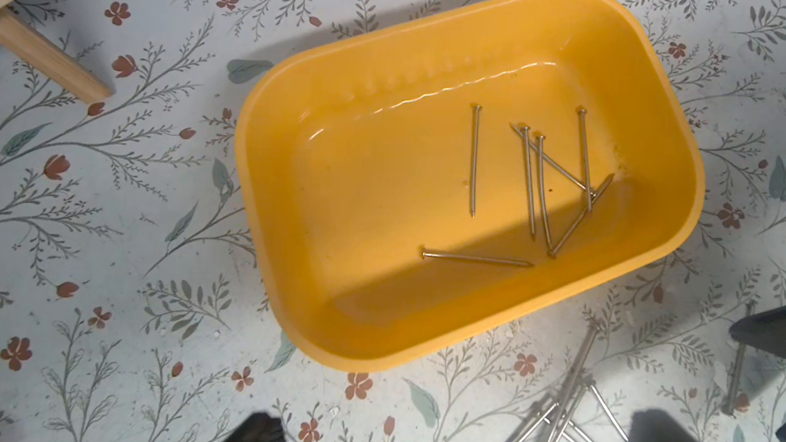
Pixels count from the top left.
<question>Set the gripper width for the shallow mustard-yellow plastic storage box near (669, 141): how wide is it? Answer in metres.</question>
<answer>0.162 m</answer>
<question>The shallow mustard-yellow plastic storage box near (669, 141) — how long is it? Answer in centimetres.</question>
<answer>Somewhere around 24.1 cm.</answer>
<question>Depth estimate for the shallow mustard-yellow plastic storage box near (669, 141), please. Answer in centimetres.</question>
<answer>Depth: 25.1 cm.</answer>
